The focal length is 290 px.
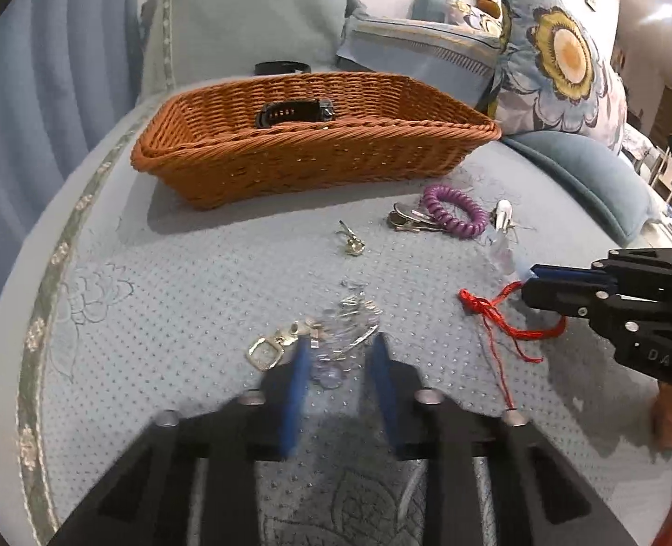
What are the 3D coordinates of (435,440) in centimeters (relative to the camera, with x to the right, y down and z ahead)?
(2.6, 4.4, 6.2)

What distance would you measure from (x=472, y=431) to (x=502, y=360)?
0.082 m

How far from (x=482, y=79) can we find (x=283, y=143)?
19.89 inches

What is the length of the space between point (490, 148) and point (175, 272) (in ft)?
1.375

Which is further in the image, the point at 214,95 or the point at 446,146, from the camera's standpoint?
the point at 214,95

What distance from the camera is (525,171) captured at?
316mm

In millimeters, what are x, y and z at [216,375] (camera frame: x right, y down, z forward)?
(-54, 46, 116)

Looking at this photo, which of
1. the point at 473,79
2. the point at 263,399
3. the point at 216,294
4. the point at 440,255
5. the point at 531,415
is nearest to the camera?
the point at 263,399

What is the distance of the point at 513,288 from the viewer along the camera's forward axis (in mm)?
154

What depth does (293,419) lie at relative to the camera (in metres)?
0.075

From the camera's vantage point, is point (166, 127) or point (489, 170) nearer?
point (166, 127)

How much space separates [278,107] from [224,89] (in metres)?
0.103

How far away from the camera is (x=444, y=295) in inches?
5.99

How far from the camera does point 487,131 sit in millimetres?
187

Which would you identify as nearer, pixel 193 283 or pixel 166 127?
pixel 193 283

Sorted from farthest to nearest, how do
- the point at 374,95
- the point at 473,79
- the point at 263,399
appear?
1. the point at 473,79
2. the point at 374,95
3. the point at 263,399

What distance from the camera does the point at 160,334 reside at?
12.7cm

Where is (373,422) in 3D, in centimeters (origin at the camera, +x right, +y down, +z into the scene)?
(1.5, 6.2, 10.7)

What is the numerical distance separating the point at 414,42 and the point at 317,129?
2.237 feet

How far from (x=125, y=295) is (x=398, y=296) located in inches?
6.43

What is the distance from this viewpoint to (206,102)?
24.8cm

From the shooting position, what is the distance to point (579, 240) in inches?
8.23

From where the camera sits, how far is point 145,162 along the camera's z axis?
130 millimetres
